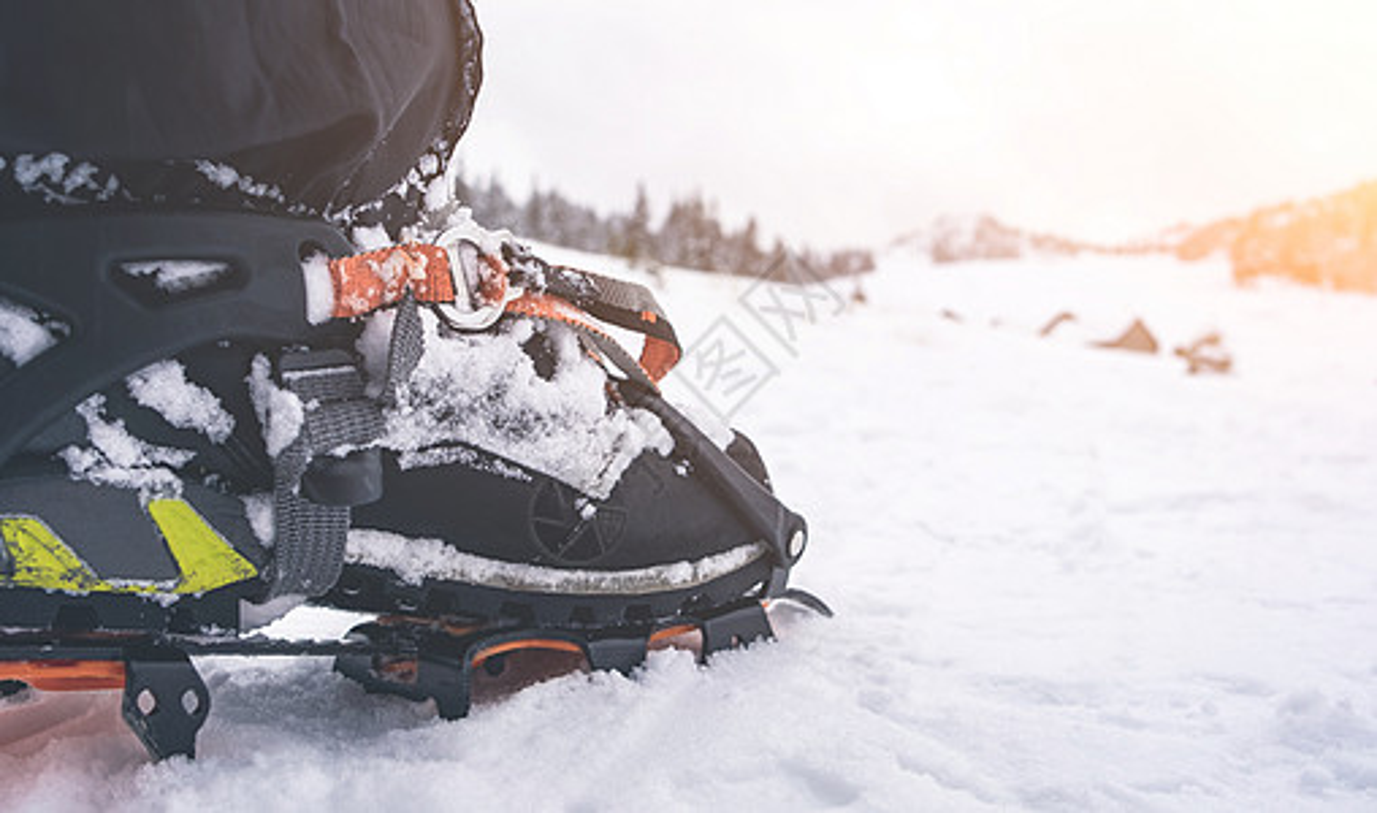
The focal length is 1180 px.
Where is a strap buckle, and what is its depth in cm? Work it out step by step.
Position in the image: (475, 285)
Edges: (459, 228), (483, 329)
Apparent span = sqrt((483 - 459)^2 + (329 - 228)^2) = 104 px
Actual span ≈ 3.6 cm
Distance = focal length * actual span / apparent span = 1180 * 3.6 / 104 = 40.8 cm
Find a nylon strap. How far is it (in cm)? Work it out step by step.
Position in the image: (313, 440)
Edges: (299, 594), (332, 350)
Apparent span = sqrt((332 - 299)^2 + (594 - 350)^2) = 246 px
Actual span ≈ 7.9 cm
Distance = focal length * actual span / apparent span = 1180 * 7.9 / 246 = 37.9 cm
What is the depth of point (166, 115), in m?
0.342
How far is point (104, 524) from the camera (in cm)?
35.8
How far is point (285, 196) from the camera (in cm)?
37.8
